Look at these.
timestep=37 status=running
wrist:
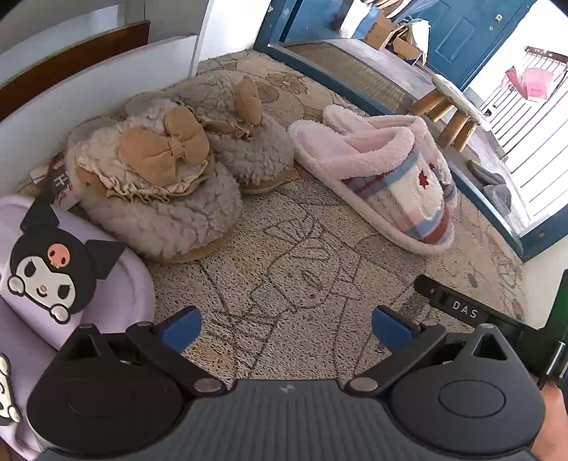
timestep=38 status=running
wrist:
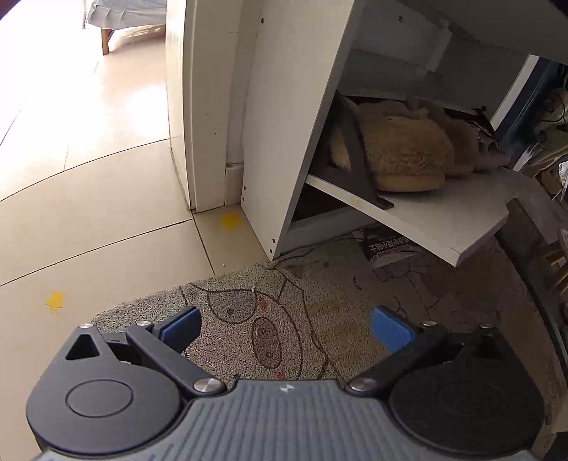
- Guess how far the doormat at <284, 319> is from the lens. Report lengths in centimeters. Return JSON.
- {"estimate_cm": 41.4}
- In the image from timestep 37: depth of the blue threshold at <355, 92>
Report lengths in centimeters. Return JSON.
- {"estimate_cm": 48.9}
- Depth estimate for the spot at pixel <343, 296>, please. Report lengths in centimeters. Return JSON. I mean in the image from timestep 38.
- {"estimate_cm": 45.5}
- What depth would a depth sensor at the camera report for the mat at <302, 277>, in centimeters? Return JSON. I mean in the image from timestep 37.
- {"estimate_cm": 25.5}
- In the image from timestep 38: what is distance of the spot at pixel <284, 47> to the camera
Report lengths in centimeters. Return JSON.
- {"estimate_cm": 23.6}
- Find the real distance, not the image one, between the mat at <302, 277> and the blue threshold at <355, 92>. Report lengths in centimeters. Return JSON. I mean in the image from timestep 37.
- {"estimate_cm": 44.9}
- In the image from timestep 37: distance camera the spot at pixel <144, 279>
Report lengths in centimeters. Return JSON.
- {"estimate_cm": 17.4}
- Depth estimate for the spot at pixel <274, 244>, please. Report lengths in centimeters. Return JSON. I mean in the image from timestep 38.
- {"estimate_cm": 43.5}
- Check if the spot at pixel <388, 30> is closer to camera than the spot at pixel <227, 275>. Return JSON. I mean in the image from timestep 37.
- {"estimate": false}
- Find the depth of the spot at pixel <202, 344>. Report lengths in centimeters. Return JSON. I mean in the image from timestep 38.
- {"estimate_cm": 36.7}
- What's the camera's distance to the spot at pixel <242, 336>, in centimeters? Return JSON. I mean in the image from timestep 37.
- {"estimate_cm": 20.8}
